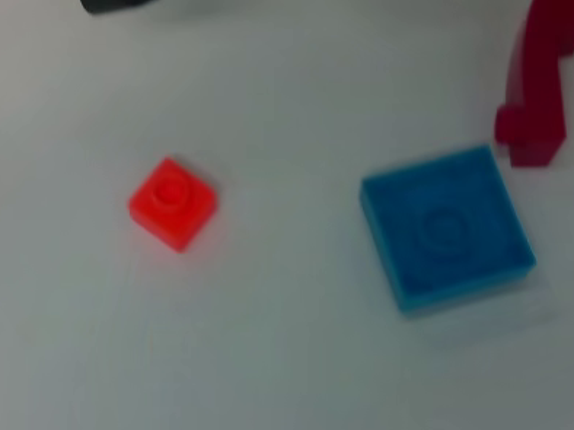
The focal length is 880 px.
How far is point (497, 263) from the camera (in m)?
0.209
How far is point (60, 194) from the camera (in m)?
0.226
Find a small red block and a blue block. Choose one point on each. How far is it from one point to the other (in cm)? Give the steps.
Small red block: at (174, 203), depth ≈ 21.5 cm
Blue block: at (447, 235), depth ≈ 21.1 cm
Difference across the image ≈ 6.6 cm
Depth difference = 21.5 − 21.1 = 0.4 cm
Distance = √(difference across the image² + depth difference²) = √(6.6² + 0.4²) = 6.6 cm
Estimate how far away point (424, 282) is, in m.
0.208
